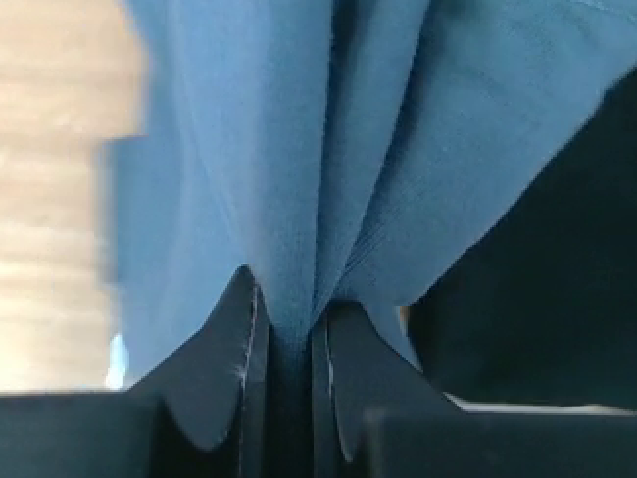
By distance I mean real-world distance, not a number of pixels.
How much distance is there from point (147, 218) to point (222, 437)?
0.863 ft

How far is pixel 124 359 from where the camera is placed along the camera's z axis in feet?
1.128

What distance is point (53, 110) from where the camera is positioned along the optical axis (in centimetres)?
34.9

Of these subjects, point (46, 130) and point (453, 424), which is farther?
point (46, 130)

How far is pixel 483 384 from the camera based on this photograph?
27.7cm

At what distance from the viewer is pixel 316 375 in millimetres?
100

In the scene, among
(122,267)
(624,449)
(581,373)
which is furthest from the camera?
(122,267)

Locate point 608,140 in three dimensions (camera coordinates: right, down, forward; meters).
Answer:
(0.107, -0.037, 0.282)

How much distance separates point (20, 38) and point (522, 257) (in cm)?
24.5

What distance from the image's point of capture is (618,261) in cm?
27.7

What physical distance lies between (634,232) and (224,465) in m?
0.246

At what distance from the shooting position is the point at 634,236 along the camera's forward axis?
0.277m

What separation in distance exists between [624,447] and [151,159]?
0.304m

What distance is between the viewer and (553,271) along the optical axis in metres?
0.280

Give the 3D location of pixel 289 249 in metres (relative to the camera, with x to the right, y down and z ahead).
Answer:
(-0.004, 0.001, 0.107)

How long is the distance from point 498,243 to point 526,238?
0.010m

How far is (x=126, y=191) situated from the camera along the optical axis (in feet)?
1.110

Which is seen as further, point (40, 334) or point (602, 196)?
point (40, 334)

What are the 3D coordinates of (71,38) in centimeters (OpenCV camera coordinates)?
(-11.5, -9.3, 34.9)

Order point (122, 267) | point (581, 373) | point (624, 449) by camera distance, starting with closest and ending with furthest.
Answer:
point (624, 449)
point (581, 373)
point (122, 267)

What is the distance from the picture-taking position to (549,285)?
0.279 m

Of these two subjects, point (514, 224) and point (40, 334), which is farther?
point (40, 334)

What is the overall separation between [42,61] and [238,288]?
0.866 ft
